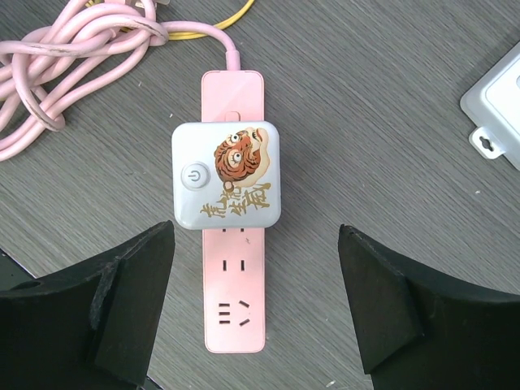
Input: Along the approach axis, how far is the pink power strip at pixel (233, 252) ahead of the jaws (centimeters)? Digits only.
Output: 3.1
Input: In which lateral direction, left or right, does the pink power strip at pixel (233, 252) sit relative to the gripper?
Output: left
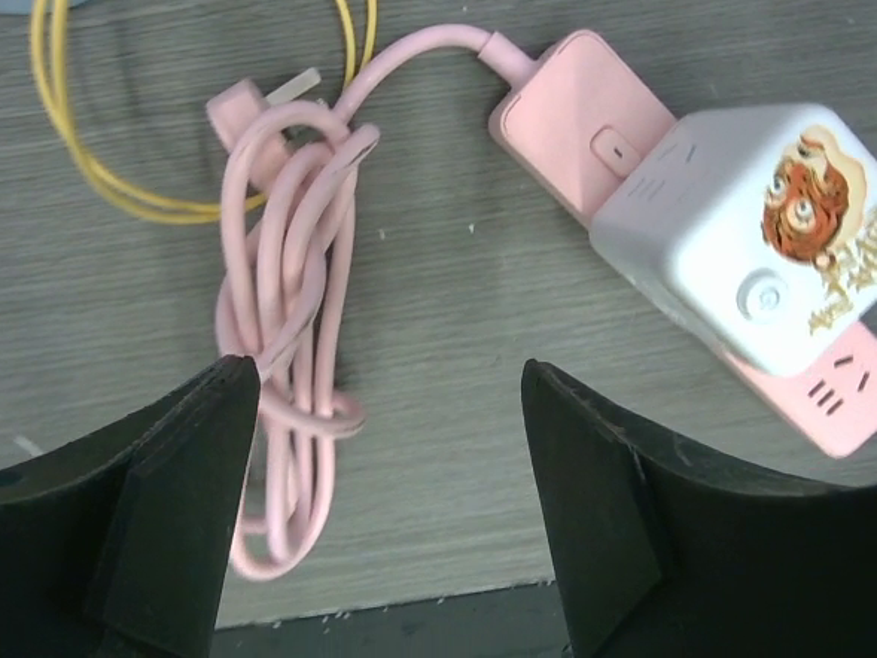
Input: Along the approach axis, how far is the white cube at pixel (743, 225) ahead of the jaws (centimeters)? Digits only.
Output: 2.5
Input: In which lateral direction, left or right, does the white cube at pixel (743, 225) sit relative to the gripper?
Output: right
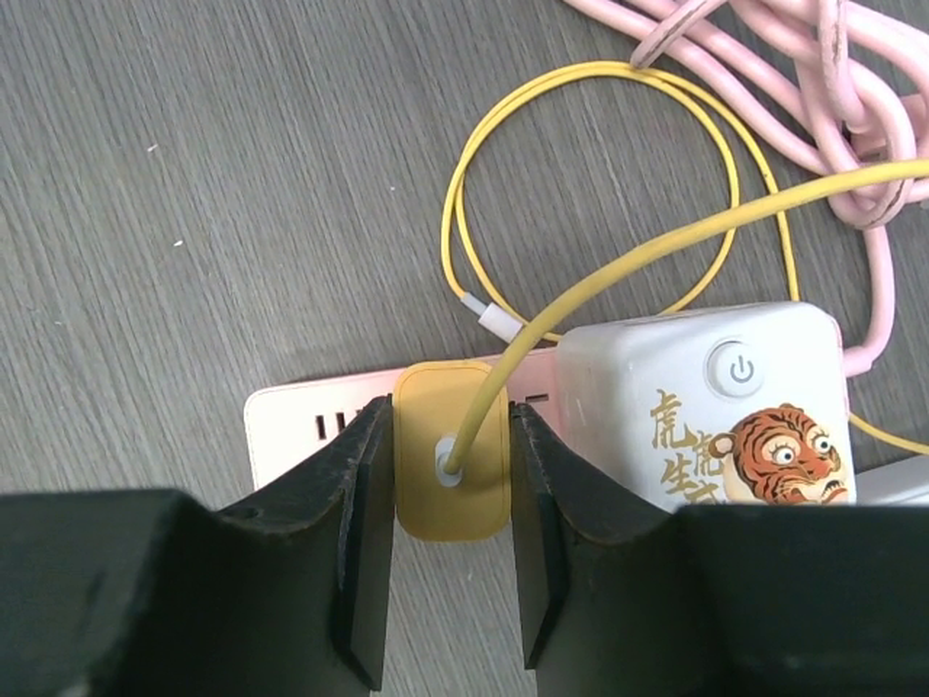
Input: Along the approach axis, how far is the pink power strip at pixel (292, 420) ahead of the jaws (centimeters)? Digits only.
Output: 1.4
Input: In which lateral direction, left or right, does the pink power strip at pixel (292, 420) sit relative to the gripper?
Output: left
